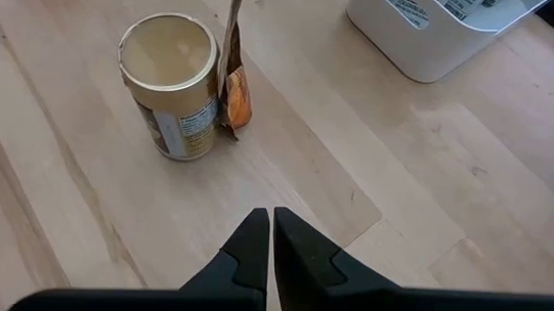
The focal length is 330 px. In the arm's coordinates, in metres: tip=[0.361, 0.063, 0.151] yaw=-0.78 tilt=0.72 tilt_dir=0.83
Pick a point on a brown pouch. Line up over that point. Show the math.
Brown pouch: pixel (233, 93)
Going straight down, the gripper lands at: (257, 259)
Offset right in the picture ≈ -0.017 m
Offset up in the picture ≈ 0.107 m
Picture right, in the arm's axes = (cos(yaw), sin(yaw)) = (cos(-0.78), sin(-0.78)) = (0.711, -0.703)
Picture up, in the arm's axes = (-sin(yaw), cos(yaw)) = (0.703, 0.711)
Move = offset right × picture right + offset up × picture up = -0.017 × (0.711, -0.703) + 0.107 × (0.703, 0.711) = (0.063, 0.088) m
New position = tip + move = (0.361, 0.063) + (0.063, 0.088) = (0.424, 0.151) m
Length of the move = √(0.063² + 0.088²) = 0.108 m
Lined up before moving (within 0.02 m)? 0.108 ≥ 0.02, so no
